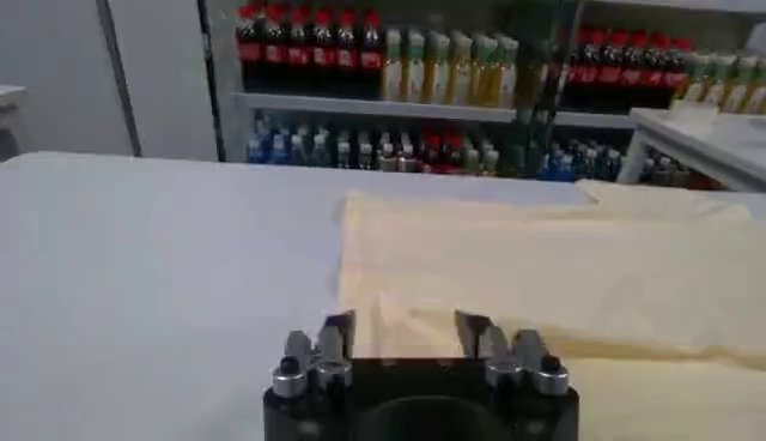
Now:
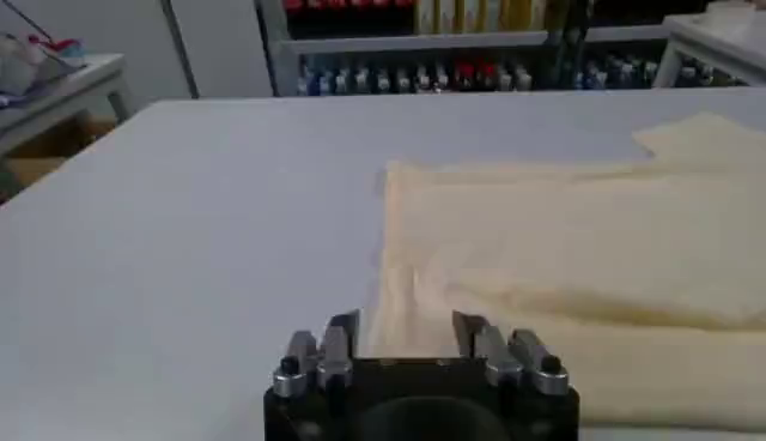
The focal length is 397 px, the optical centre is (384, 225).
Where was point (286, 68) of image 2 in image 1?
[237, 122]
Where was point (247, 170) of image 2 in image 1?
[121, 274]
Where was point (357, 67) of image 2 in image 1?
[316, 128]
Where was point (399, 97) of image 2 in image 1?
[359, 173]
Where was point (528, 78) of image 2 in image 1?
[495, 154]
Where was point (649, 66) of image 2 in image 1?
[611, 153]
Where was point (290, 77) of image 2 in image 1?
[241, 132]
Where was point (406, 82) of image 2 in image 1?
[368, 147]
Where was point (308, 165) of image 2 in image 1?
[219, 271]
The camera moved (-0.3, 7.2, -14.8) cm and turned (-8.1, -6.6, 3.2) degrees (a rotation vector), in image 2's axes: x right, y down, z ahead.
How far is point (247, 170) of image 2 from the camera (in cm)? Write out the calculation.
Same point in image 1: (121, 274)
Lens distortion: small
Corrected for the turn = (121, 274) rotated by (8.1, 6.6, -3.2) degrees = (186, 229)
Parallax in x = 186 − 247 = -61 px
Pixels from centre = 186 − 384 = -198 px
Depth = (focal length × move right − pixels from centre × move ahead) / parallax = (397 × (-0.3) − (-198) × (-14.8)) / (-61) = (-119.1 − 2930.4) / (-61) = -3049.5 / (-61) = 50.0 cm
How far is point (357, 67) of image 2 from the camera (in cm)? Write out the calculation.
Same point in image 1: (316, 128)
Lens distortion: small
Corrected for the turn = (316, 128) rotated by (8.1, 6.6, -3.2) degrees = (353, 71)
Parallax in x = 353 − 357 = -4 px, too small to triangulate
Estimated depth ≈ 151.9 cm
